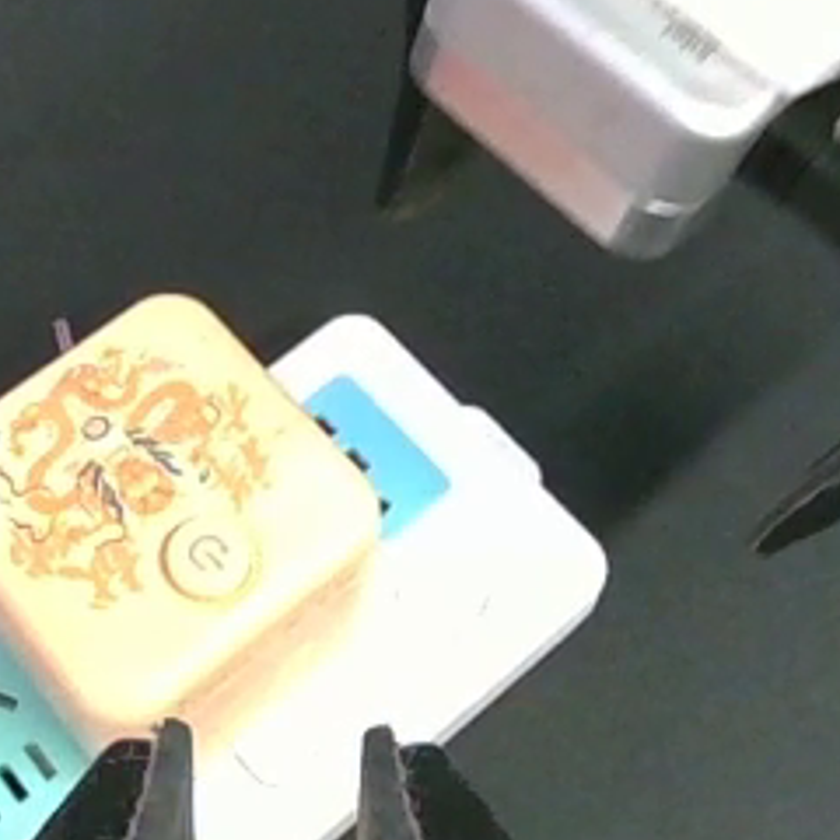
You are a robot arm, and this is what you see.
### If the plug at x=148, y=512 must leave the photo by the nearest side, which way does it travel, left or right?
left

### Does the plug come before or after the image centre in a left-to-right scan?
before

